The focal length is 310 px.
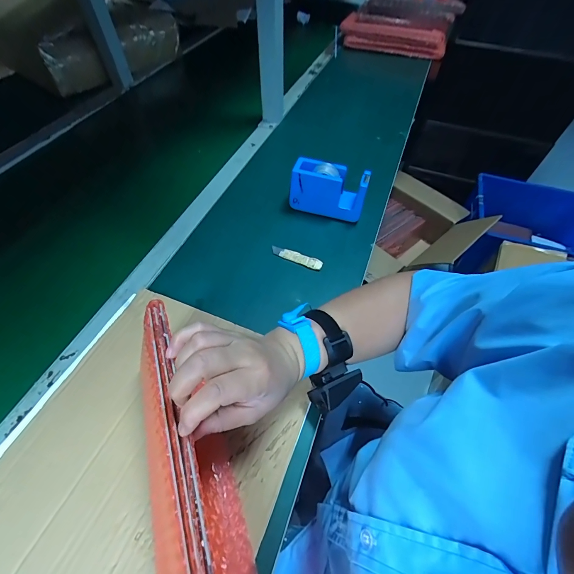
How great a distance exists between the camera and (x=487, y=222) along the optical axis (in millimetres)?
1180

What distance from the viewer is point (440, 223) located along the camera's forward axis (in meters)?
1.372

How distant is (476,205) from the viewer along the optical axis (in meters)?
1.417

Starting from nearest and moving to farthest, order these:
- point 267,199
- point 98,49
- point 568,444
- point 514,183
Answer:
point 568,444 → point 267,199 → point 98,49 → point 514,183

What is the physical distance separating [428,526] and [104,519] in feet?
0.976

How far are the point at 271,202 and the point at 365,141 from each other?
29.99 inches

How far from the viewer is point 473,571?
0.581 ft

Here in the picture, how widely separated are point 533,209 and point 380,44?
1.023 metres

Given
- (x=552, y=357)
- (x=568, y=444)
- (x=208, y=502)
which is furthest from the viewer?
(x=208, y=502)

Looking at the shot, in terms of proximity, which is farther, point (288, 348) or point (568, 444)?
point (288, 348)

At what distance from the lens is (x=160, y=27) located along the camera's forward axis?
2.972ft

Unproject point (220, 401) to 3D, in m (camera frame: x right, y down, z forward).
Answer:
(-0.049, 0.085, 0.231)

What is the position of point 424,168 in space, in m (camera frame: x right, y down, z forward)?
(0.670, -0.581, 1.531)

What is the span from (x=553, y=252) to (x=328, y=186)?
0.960 metres

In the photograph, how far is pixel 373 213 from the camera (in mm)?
562

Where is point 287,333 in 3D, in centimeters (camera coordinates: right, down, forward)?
(0.0, 5.0, 33.3)

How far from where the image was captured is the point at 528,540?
0.163m

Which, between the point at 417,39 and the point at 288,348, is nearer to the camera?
the point at 288,348

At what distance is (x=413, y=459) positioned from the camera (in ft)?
0.764

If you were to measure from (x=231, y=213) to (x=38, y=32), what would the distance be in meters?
0.701

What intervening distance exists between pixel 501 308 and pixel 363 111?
3.358 ft

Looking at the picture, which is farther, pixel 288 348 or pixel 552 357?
pixel 288 348

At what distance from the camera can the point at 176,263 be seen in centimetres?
51.1
